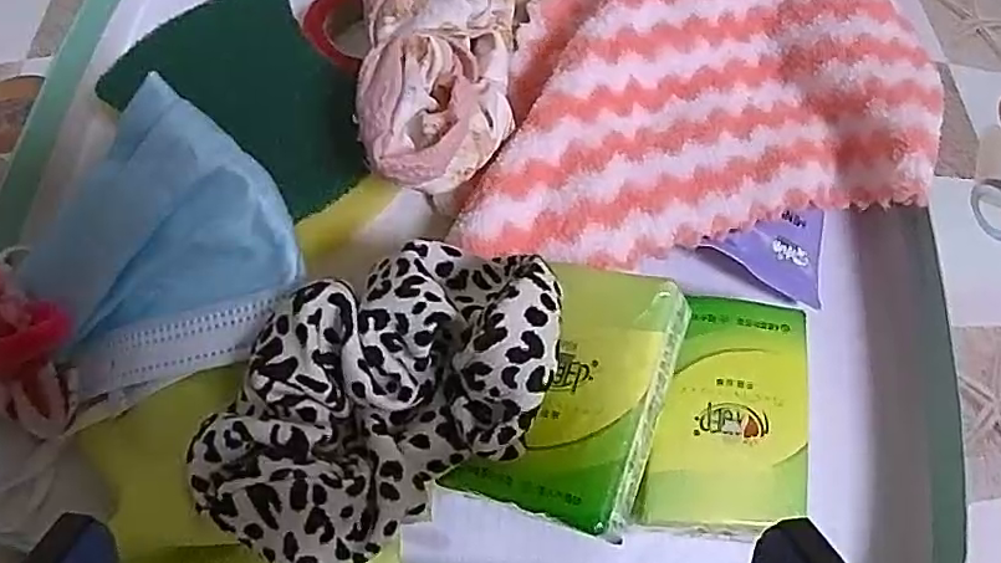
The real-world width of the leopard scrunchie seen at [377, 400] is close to 5.5 cm.
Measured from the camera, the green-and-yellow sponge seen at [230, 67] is 23.0 cm away.
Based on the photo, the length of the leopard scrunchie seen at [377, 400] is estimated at 9.4 cm.
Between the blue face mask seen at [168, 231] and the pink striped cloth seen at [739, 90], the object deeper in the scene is the pink striped cloth.
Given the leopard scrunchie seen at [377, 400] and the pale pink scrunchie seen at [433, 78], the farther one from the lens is the pale pink scrunchie.
